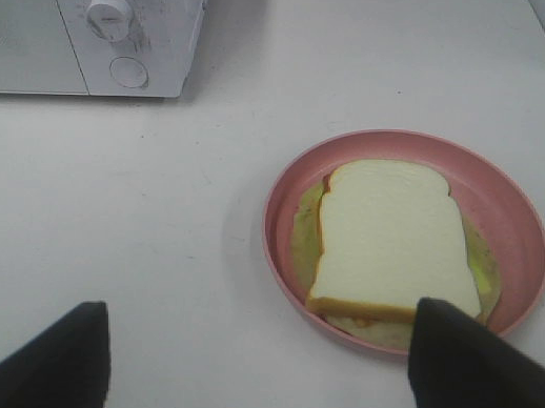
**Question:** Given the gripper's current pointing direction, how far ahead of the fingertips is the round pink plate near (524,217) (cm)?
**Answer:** roughly 26.7 centimeters

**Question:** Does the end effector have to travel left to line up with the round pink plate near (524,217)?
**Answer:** no

